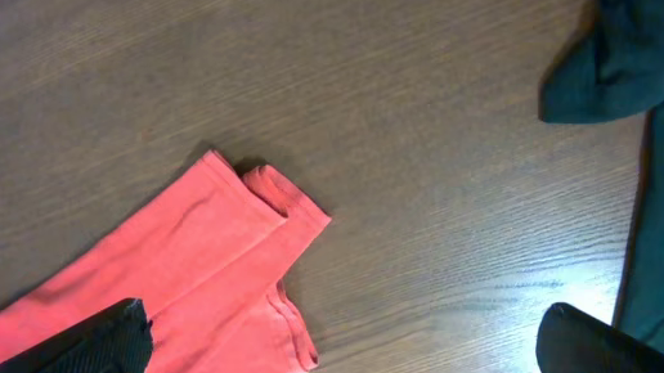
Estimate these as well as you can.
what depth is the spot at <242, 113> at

30.3 centimetres

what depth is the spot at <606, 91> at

26.8 centimetres

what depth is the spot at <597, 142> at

28.2 centimetres

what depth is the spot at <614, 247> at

28.9 centimetres

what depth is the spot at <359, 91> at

29.3 centimetres

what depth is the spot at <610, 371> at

7.1 centimetres

